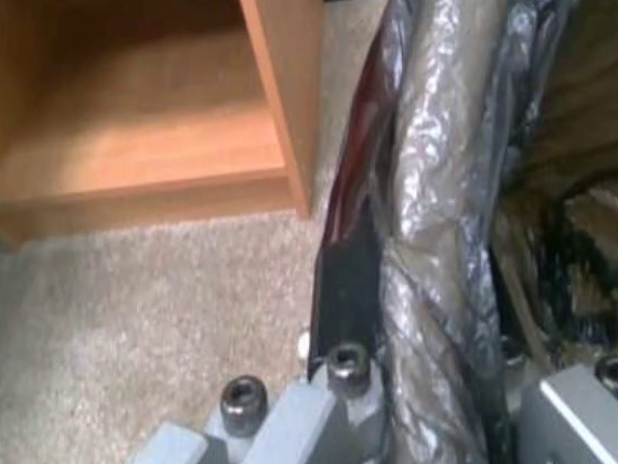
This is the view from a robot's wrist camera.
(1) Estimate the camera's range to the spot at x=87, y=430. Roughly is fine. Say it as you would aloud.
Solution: fifty-eight centimetres
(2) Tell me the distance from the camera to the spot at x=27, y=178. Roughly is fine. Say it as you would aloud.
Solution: sixty-seven centimetres
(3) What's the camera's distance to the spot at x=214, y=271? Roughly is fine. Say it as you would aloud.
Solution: sixty-four centimetres
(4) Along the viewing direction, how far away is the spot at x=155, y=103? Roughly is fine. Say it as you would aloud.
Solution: sixty-nine centimetres
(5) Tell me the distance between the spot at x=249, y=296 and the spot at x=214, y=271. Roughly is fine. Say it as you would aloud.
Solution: five centimetres
